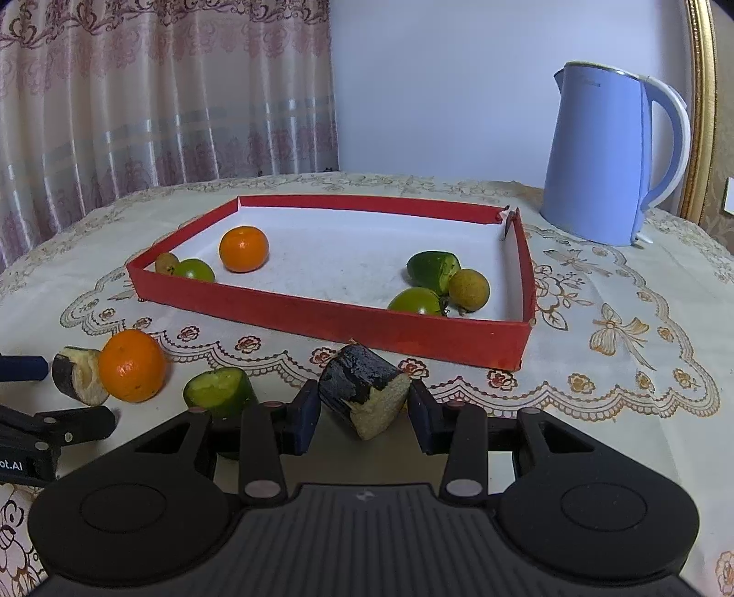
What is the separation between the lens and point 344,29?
95.4 cm

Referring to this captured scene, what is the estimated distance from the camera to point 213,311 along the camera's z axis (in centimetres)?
22.7

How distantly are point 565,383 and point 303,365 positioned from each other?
153mm

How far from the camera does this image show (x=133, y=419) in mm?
152

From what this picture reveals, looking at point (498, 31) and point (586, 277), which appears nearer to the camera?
point (586, 277)

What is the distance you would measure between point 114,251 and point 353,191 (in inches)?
13.90

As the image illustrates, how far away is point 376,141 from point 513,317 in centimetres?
110.4

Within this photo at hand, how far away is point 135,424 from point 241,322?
102mm

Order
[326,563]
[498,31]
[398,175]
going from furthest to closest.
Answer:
[498,31] > [398,175] > [326,563]

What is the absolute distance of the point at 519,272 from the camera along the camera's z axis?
235 millimetres

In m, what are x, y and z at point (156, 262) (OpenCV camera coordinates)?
(-0.186, -0.038, 0.265)

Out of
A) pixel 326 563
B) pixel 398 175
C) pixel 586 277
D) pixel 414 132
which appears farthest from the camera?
pixel 414 132

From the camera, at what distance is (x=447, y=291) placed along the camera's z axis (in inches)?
9.05

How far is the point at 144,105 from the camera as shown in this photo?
2.208 ft

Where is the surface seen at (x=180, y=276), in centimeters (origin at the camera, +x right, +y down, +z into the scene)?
(-12.9, -2.0, 21.9)

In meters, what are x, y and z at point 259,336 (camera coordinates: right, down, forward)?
(-0.067, 0.020, 0.213)

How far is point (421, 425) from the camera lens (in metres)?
0.099

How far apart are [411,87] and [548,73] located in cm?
45.2

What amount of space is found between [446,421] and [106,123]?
1051 mm

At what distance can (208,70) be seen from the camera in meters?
0.755

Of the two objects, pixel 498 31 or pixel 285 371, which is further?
pixel 498 31

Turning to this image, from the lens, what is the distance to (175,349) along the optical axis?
0.205 metres

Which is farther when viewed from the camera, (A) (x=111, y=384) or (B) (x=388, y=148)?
(B) (x=388, y=148)
